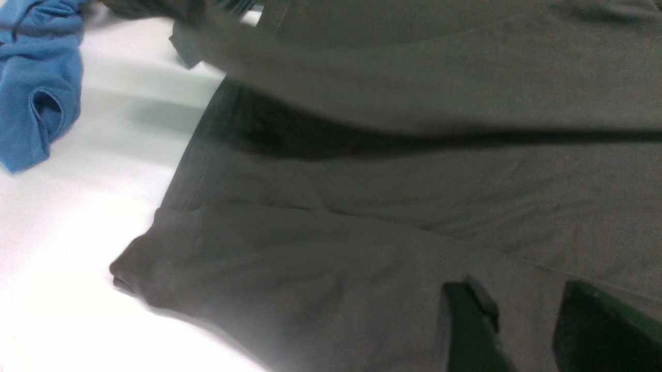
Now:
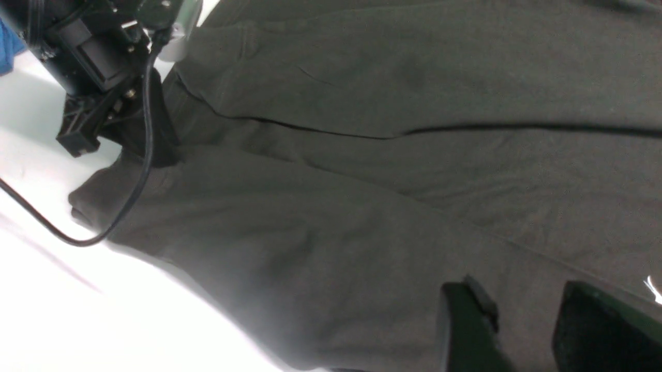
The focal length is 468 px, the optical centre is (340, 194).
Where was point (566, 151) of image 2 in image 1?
[583, 167]
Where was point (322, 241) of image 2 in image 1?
[352, 284]
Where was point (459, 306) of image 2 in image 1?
on the gripper
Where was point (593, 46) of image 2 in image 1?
[596, 60]
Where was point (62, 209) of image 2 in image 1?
[105, 280]
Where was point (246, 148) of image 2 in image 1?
[270, 201]
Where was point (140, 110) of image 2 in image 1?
moved
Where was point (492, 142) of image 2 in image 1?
[507, 167]
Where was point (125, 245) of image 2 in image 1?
[166, 308]
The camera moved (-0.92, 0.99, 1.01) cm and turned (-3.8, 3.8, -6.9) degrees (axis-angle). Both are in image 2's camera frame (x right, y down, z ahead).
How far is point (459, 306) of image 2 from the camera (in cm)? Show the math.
Same point in image 1: it moves with the camera, so can't triangulate
Depth ≈ 9.7 cm
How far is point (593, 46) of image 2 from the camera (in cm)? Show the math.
Same point in image 1: (596, 60)
Lens distortion: small
Corrected for the turn = (596, 60) rotated by (3.8, -3.8, 6.9) degrees = (577, 61)
Parallax in x = 577 - 593 = -16 px
Pixels from centre = 577 - 340 = 237 px
Depth = (focal length × move right - pixels from centre × move ahead) / parallax = (468 × (-0.92) - 237 × 1.01) / (-16) = (-430.56 - 239.37) / (-16) = -669.93 / (-16) = 41.9 cm
